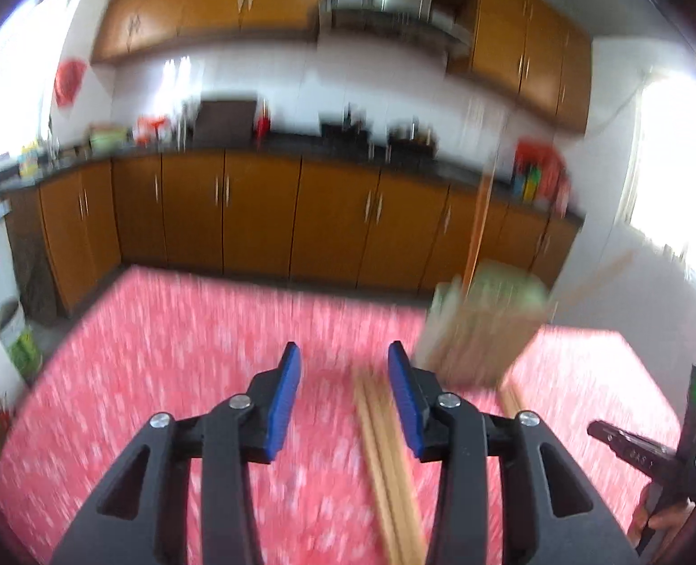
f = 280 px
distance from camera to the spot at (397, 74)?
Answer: 4.6 ft.
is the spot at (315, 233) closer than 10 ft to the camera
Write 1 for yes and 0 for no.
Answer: 1
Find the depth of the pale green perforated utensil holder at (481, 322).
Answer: 0.8 ft.
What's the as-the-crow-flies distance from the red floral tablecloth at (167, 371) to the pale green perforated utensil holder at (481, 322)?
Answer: 1.1 ft.
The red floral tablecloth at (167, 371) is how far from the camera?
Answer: 0.8 ft.
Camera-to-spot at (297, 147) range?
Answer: 4.3 ft.
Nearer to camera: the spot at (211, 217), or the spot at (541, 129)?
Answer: The spot at (211, 217).
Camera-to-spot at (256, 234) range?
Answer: 4.3 ft.
